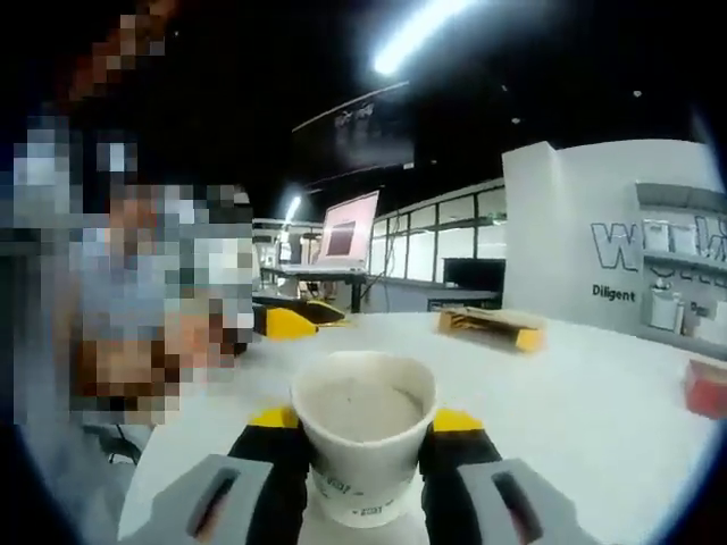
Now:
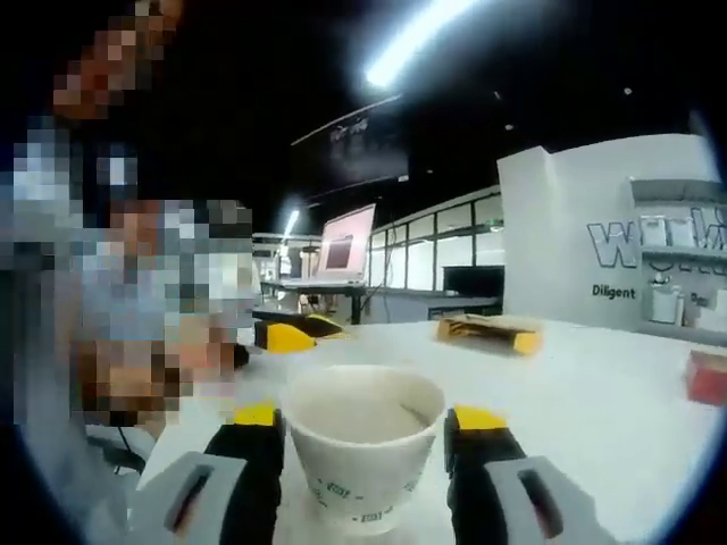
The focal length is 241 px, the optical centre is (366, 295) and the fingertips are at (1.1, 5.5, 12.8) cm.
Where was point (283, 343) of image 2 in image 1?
[282, 329]
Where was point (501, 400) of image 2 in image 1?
[500, 397]
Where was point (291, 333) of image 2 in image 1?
[291, 318]
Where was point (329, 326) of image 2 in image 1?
[331, 312]
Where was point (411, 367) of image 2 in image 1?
[412, 357]
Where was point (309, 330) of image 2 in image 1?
[310, 316]
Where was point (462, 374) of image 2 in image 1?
[465, 368]
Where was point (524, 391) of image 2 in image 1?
[526, 388]
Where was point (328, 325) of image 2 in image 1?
[330, 311]
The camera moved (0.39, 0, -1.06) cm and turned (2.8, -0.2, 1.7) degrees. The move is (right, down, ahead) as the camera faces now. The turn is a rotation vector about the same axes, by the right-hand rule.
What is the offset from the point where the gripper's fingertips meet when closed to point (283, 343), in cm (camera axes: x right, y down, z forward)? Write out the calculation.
In image 1: (282, 329)
Lens distortion: small
Without the rotation = (282, 329) rotated by (-2.8, 0.2, -1.7) degrees = (283, 344)
Shift in y = 344 - 343 = 1 px, too small to triangulate
Depth ≈ 21.7 cm
Right of the camera ≈ -7.9 cm
Down from the camera ≈ 4.6 cm
Offset = (right, down, depth) - fingertips = (-7.9, 4.6, 21.7) - (1.1, 5.5, 12.8) = (-9.0, -0.9, 8.9) cm
Between the fingers? no
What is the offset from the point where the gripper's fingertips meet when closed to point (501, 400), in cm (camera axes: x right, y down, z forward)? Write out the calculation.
In image 1: (500, 397)
Lens distortion: too large to triangulate
Depth ≈ 22.9 cm
Right of the camera ≈ 15.8 cm
Down from the camera ≈ 12.2 cm
Offset = (right, down, depth) - fingertips = (15.8, 12.2, 22.9) - (1.1, 5.5, 12.8) = (14.7, 6.7, 10.1) cm
Between the fingers? no
